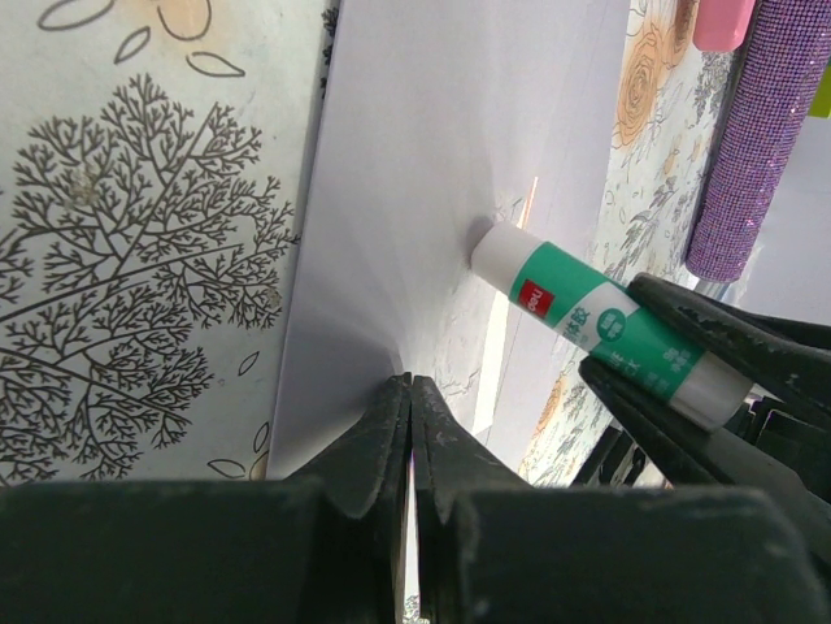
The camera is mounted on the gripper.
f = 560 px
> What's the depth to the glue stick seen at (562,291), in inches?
That's 5.5 inches.
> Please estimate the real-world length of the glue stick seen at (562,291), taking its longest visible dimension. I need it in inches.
I'd guess 2.9 inches.
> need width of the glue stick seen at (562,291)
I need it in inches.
Around 0.6 inches across.
